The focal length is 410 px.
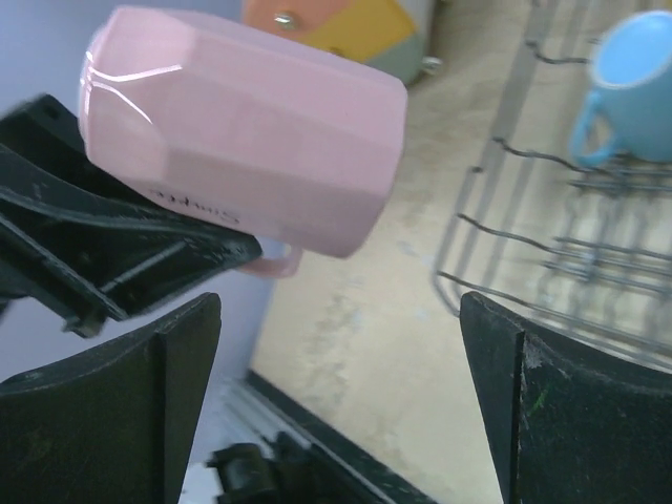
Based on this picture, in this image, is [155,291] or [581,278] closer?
[155,291]

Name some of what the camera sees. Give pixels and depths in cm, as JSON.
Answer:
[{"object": "pink cup", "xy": [247, 131], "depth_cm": 14.2}]

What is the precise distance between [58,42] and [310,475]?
0.662 meters

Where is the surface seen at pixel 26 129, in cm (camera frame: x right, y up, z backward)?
(-14.0, 5.7, -18.0)

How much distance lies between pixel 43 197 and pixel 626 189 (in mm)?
426

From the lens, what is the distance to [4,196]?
0.163 m

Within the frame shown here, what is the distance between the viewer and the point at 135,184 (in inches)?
6.00

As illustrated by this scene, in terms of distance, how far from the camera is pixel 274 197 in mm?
153

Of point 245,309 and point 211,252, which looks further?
point 245,309

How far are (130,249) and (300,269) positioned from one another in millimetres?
511

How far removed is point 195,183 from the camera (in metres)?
0.148

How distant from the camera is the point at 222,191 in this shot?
151 mm

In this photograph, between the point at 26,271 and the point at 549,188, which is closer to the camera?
the point at 26,271

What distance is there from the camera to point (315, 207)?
0.512 ft

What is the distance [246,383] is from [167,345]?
0.692 meters

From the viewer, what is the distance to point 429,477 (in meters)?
0.436

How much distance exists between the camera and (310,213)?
15.8cm

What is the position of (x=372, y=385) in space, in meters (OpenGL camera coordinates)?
(0.037, -0.164, -0.528)
